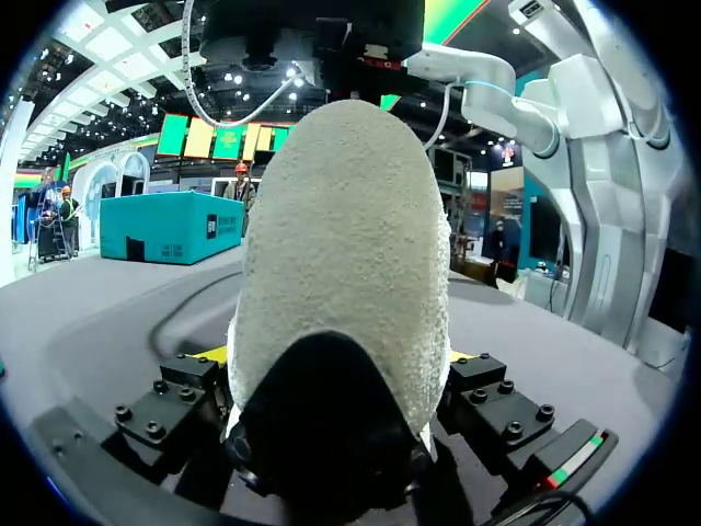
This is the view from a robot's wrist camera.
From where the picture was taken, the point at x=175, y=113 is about 3.806 metres away.
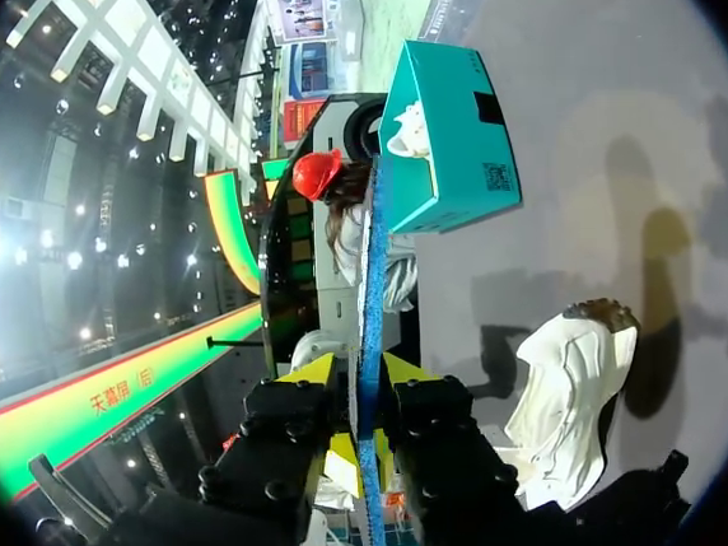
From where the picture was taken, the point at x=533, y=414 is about 0.217 metres away.
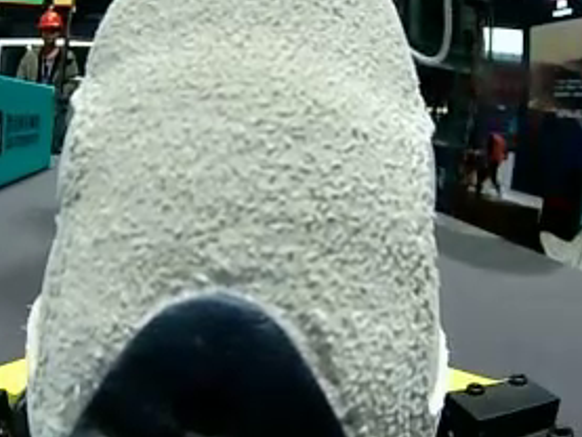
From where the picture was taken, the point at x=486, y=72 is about 2.649 metres away.
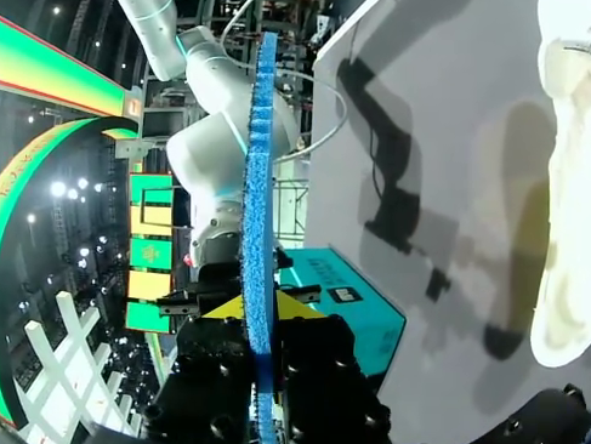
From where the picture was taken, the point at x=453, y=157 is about 0.287 metres away.
